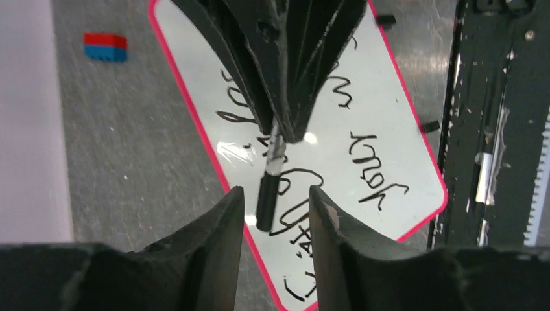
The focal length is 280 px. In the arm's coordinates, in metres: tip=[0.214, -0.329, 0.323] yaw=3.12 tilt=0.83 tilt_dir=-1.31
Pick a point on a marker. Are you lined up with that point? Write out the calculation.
Marker: at (268, 194)
Where the gripper would land, going straight down: (321, 159)
Error right in the image ≈ -0.011 m
Error up in the image ≈ -0.006 m
Image right, in the arm's axes = (cos(yaw), sin(yaw)) = (cos(3.12), sin(3.12)) = (-1.000, 0.022)
Image up, in the arm's axes = (-sin(yaw), cos(yaw)) = (-0.022, -1.000)
Move = error right × image right + error up × image up = -0.011 × (-1.000, 0.022) + (-0.006) × (-0.022, -1.000) = (0.011, 0.006) m
New position = tip + move = (0.214, -0.329) + (0.011, 0.006) = (0.225, -0.323) m
Distance to move = √(0.011² + 0.006²) = 0.013 m
Lined up (within 0.02 m)? 0.013 < 0.02, so yes
